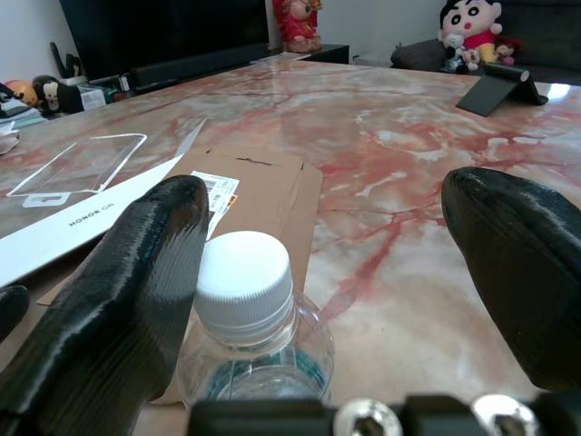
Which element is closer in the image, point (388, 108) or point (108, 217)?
point (108, 217)

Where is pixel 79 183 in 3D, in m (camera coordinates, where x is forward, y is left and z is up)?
(0.456, 0.257, 0.036)

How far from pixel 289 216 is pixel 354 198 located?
8.7 centimetres

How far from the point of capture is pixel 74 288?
59 mm

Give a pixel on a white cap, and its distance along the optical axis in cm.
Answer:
(244, 278), 9.2 cm

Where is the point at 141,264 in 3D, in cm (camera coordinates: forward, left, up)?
(6.0, 2.4, -0.8)

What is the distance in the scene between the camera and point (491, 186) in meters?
0.077

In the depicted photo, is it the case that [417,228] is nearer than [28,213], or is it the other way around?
[417,228]

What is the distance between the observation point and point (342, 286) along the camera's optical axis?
27.0cm

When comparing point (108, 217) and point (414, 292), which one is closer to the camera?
point (414, 292)

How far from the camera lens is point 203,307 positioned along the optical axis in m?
0.093

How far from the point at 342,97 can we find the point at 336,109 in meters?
0.069

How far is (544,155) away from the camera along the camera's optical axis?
1.359ft

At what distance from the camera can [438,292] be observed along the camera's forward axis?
0.257m

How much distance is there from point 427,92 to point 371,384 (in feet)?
1.906

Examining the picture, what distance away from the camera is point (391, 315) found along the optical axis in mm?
244

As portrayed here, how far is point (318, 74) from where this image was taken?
842 mm

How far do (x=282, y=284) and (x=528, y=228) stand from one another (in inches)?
2.14
